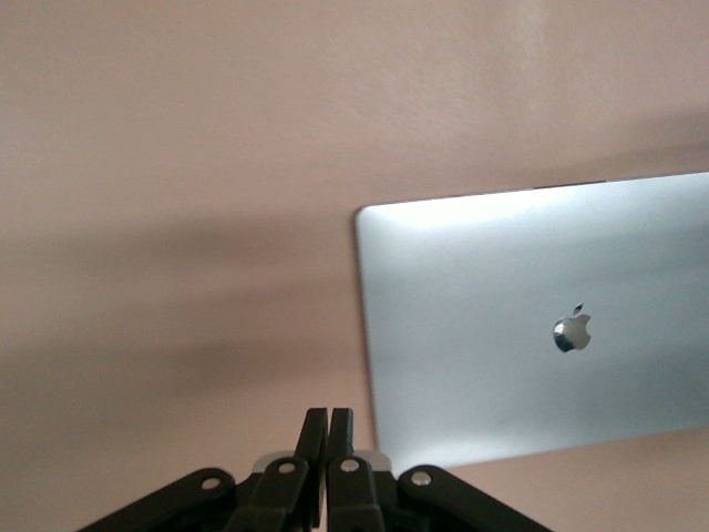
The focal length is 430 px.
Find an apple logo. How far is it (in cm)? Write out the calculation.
Pixel: (573, 328)
Edges: (552, 329), (587, 327)
Span in pixels = sqrt((587 - 552)**2 + (329 - 327)**2) = 35 px
Actual span ~ 2.8 cm
Distance from the camera = focal length * actual span / span in pixels = 430 * 2.8 / 35 = 34.4 cm
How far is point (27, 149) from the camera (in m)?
0.26
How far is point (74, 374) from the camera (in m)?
0.30
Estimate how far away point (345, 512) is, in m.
0.09
